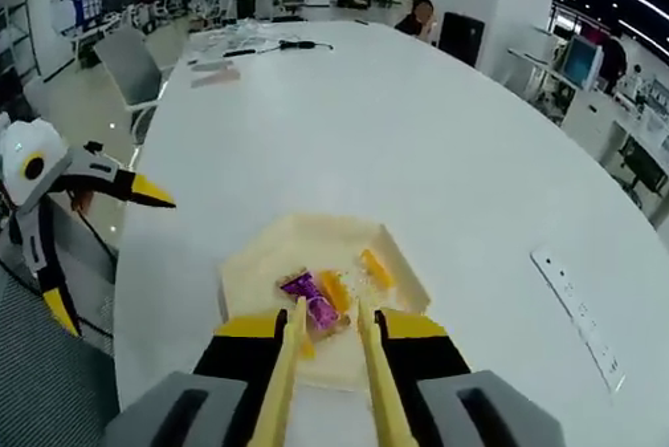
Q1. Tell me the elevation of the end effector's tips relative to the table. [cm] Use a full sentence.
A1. The fingertips are 16.6 centimetres off the table.

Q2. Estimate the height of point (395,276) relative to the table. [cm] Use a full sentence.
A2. Relative to the table, the height of point (395,276) is 1.6 centimetres.

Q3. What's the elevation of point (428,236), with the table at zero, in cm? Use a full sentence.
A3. Measured up from the table, point (428,236) is at 0.0 centimetres.

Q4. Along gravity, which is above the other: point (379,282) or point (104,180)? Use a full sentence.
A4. Of point (379,282) and point (104,180), point (104,180) is higher.

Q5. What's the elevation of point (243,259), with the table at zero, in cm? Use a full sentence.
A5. Relative to the table, the height of point (243,259) is 2.7 centimetres.

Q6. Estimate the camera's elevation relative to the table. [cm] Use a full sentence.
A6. The camera is 29.3 centimetres above the table.

